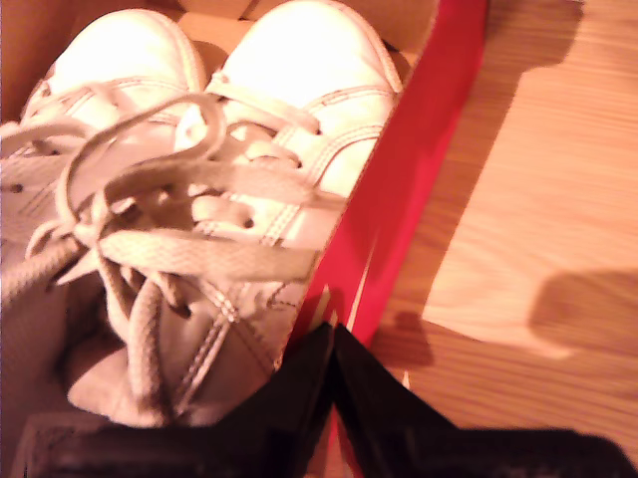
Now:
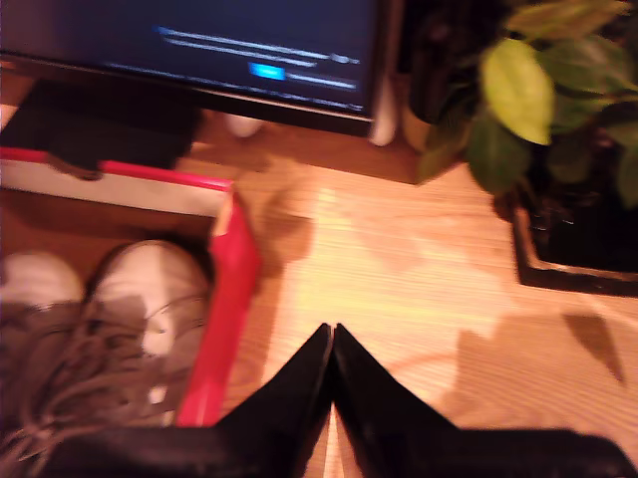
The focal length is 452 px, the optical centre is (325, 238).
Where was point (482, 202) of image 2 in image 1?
out of view
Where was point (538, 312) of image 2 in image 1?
out of view
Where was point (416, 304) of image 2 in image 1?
out of view
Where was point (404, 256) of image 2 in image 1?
out of view
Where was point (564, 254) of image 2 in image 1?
out of view
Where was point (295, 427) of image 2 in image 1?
on the gripper
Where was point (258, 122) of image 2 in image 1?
out of view
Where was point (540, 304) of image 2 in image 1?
out of view
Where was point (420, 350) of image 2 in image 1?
out of view
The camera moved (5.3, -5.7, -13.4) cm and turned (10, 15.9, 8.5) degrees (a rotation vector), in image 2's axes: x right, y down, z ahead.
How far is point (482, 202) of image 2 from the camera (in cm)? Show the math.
In image 1: out of view, so can't triangulate
Estimated depth ≈ 39.5 cm
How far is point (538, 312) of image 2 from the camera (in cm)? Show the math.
In image 1: out of view, so can't triangulate
Estimated depth ≈ 34.5 cm
